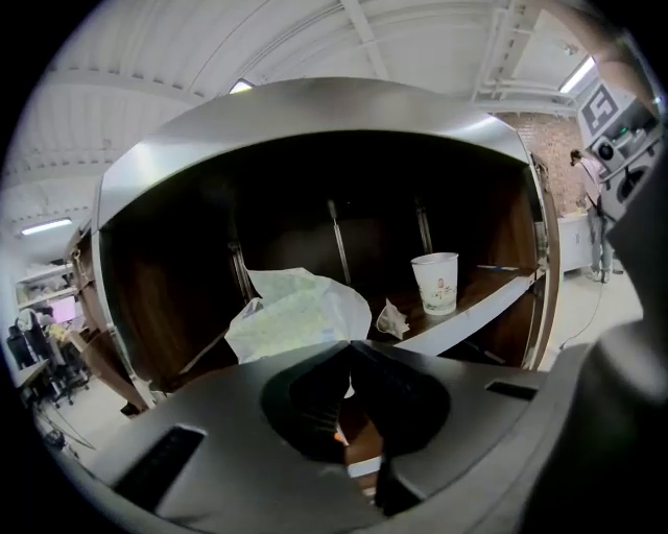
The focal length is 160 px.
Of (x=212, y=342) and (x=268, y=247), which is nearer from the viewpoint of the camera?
(x=212, y=342)

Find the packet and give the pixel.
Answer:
(296, 312)

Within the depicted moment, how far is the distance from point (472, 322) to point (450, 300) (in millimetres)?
45

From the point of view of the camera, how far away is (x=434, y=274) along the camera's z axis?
0.20 meters

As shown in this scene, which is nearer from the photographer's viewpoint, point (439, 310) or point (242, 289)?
point (439, 310)

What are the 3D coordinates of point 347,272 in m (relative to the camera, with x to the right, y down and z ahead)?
(0.023, 0.025, 0.495)

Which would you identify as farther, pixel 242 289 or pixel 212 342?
pixel 242 289

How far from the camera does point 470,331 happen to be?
0.17m

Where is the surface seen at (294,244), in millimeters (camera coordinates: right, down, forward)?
(-135, -62, 462)

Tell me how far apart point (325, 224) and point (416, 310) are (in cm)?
35.1

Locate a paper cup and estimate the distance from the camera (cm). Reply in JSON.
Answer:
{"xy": [435, 281], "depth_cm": 19.8}

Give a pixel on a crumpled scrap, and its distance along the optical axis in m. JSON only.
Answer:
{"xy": [392, 321], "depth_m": 0.197}

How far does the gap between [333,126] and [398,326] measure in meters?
0.23

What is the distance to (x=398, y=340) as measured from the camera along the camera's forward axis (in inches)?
6.72

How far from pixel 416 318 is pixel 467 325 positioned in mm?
73

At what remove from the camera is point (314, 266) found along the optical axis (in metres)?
0.48

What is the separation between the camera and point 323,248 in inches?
18.80

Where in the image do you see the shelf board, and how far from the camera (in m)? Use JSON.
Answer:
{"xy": [479, 312], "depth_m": 0.181}

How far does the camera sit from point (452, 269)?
196 millimetres

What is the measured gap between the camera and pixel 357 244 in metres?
0.49

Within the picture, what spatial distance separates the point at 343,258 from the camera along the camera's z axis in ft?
1.61
